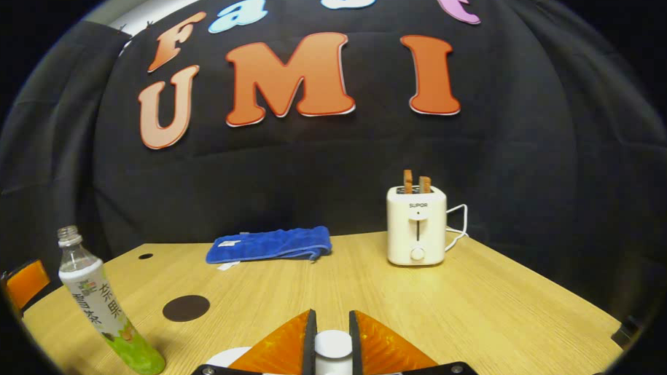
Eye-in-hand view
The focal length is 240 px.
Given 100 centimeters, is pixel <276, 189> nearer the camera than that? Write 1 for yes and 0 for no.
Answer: 1
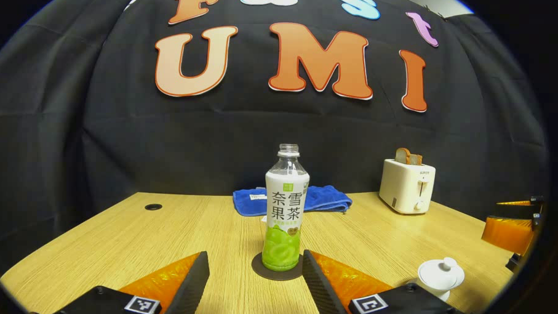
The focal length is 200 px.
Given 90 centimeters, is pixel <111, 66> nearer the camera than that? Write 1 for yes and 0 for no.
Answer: 1
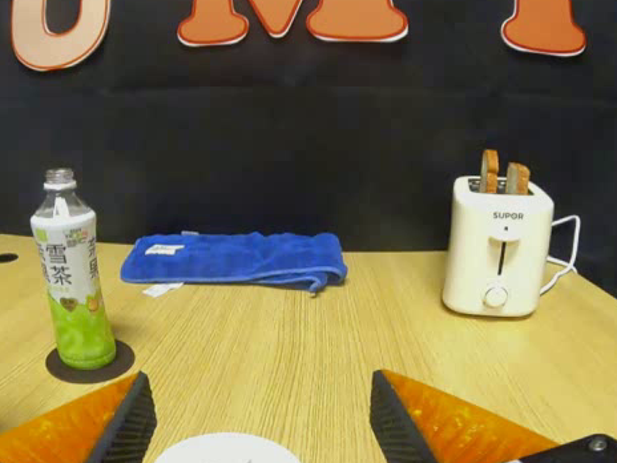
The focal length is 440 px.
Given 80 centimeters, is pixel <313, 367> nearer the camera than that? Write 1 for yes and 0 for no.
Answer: 1
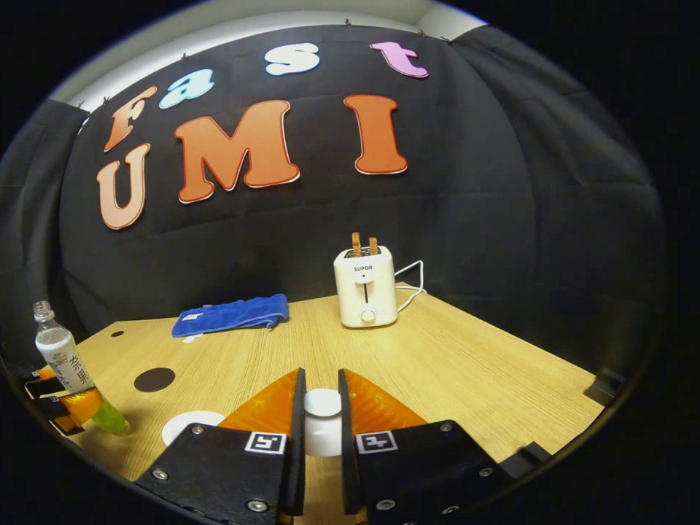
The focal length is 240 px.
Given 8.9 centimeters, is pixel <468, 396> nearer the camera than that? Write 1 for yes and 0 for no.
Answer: 0
